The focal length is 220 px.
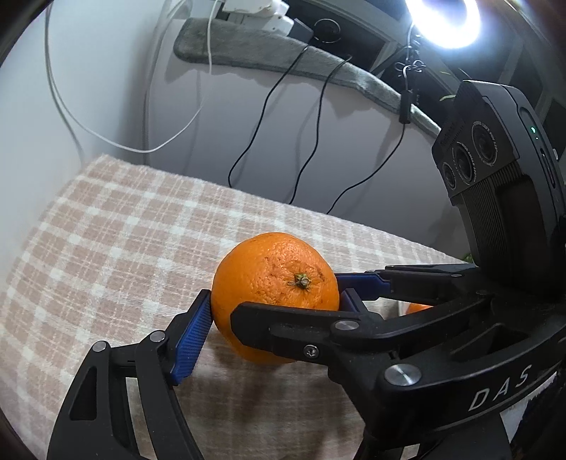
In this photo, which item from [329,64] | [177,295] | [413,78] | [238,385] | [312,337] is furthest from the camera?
[413,78]

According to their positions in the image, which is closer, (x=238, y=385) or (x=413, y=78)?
(x=238, y=385)

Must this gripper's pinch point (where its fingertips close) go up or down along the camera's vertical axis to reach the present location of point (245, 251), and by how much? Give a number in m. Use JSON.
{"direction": "up", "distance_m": 0.027}

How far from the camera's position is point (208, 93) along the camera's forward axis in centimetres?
30.4

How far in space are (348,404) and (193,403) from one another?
0.121 metres

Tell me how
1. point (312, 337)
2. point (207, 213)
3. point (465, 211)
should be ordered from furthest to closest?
point (207, 213)
point (465, 211)
point (312, 337)

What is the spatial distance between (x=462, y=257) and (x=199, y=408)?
1.049m

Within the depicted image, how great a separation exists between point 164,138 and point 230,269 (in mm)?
391

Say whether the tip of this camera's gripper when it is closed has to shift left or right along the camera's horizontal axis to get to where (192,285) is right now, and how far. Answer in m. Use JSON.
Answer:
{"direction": "left", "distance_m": 0.068}

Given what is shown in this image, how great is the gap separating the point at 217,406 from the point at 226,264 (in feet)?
0.328

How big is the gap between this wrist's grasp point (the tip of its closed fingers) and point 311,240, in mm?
120

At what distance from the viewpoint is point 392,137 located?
1.195 ft

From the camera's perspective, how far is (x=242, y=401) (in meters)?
0.115

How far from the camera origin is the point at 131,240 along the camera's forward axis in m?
0.160

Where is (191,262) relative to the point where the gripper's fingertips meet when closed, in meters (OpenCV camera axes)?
(-0.073, -0.012, 0.041)

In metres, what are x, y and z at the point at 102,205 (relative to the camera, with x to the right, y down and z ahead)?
(-0.179, -0.031, 0.166)

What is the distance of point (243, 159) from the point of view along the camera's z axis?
0.412 metres

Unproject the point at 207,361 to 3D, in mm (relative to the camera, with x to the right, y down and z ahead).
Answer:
(-49, 87, 126)

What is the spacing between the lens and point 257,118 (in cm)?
34.8

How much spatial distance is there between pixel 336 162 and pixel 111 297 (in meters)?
0.429

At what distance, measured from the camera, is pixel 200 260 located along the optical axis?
0.176 meters

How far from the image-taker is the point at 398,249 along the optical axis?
30.1cm

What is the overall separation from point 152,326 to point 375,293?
154 mm

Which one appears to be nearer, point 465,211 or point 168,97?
point 465,211

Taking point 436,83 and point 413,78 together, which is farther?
point 436,83

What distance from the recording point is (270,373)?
13.6cm

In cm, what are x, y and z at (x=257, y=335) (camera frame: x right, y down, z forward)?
(-0.8, 3.8, 7.7)
